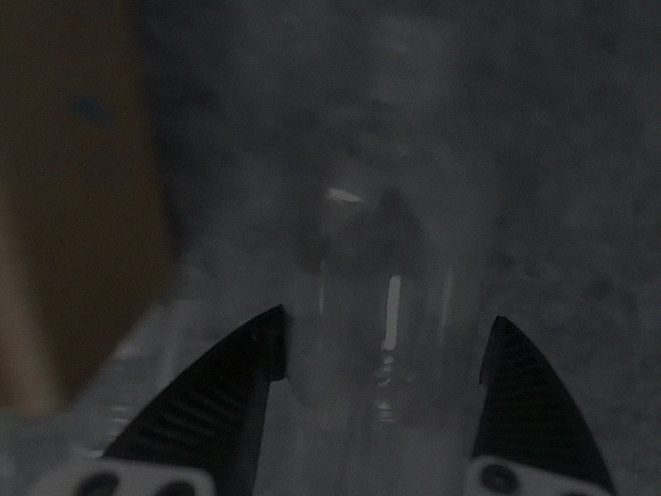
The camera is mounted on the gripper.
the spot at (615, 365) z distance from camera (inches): 5.4
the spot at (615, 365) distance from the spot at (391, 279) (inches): 2.8
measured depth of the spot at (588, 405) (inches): 5.6
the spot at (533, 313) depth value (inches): 5.2
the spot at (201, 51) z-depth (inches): 4.4
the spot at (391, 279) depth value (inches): 5.1
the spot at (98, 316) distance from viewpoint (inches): 3.5
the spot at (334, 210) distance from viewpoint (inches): 4.8
